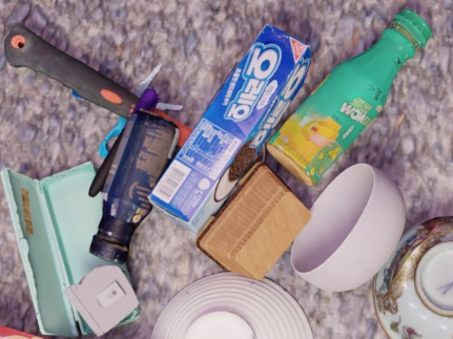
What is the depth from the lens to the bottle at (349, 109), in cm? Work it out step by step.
Opposite edges: (422, 19), (285, 168)
Real span across the line of sight ≈ 21.4 cm
Span in the image = √((422 − 285)² + (168 − 19)²) = 202 px
Focal length ≈ 960 px
Distance = focal length × real span ÷ span in the image = 960 × 21.4 ÷ 202 = 101.7 cm
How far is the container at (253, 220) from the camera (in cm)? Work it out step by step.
Opposite edges: (286, 185), (222, 267)
Real span across the line of sight ≈ 10.8 cm
Span in the image = √((286 − 222)² + (267 − 185)²) = 104 px
Distance = focal length × real span ÷ span in the image = 960 × 10.8 ÷ 104 = 99.7 cm
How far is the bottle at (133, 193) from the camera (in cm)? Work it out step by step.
Opposite edges: (160, 111), (102, 259)
Real span across the line of sight ≈ 16.5 cm
Span in the image = √((160 − 102)² + (259 − 111)²) = 159 px
Distance = focal length × real span ÷ span in the image = 960 × 16.5 ÷ 159 = 99.6 cm
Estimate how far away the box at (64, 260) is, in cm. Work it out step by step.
Opposite edges: (49, 175), (82, 336)
Real span across the line of sight ≈ 17.5 cm
Span in the image = √((82 − 49)² + (336 − 175)²) = 164 px
Distance = focal length × real span ÷ span in the image = 960 × 17.5 ÷ 164 = 102.4 cm
